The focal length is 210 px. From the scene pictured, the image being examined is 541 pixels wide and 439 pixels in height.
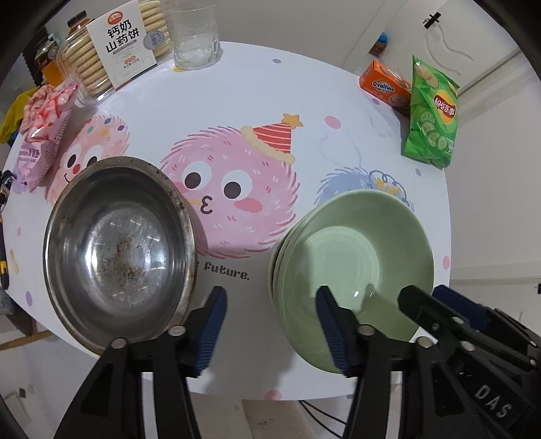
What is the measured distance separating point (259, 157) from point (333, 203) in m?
0.142

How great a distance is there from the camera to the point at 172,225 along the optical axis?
6.62 inches

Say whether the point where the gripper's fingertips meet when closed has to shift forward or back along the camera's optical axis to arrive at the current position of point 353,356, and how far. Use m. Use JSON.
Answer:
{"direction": "back", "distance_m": 0.067}

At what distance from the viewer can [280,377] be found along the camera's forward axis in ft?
0.648

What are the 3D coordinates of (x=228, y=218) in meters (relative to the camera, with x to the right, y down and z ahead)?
(-0.044, -0.018, 0.212)

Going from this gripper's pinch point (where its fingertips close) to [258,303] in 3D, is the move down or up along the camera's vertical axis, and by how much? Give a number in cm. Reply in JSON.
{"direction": "down", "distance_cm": 3.5}

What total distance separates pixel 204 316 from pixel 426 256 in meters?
0.148

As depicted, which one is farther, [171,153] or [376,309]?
[171,153]

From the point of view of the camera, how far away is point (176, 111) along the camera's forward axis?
217 mm

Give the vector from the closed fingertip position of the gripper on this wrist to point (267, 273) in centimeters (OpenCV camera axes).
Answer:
(-0.3, 0.4, 8.1)

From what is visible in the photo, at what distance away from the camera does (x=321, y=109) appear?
0.257 m

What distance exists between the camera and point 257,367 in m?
0.195

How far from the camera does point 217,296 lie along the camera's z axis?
0.341 ft

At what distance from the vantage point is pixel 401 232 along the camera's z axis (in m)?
0.131

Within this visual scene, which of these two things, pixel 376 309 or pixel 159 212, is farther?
pixel 159 212

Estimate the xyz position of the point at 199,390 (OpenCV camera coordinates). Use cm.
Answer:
(-8.1, 17.5, 17.8)

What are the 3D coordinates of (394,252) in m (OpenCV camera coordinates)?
(0.097, 0.013, 0.143)

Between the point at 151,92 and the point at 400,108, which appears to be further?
the point at 400,108

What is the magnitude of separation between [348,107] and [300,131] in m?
0.112

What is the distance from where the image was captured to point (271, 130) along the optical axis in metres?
0.236

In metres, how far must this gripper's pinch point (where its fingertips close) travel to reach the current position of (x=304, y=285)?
0.029

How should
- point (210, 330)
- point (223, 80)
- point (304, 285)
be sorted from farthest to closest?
1. point (223, 80)
2. point (304, 285)
3. point (210, 330)

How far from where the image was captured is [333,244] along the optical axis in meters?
0.150

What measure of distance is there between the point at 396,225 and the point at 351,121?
21.6 cm

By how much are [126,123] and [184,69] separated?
12.7 centimetres

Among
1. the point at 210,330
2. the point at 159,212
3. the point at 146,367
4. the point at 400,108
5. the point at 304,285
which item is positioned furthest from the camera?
the point at 400,108

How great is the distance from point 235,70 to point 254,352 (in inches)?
15.13
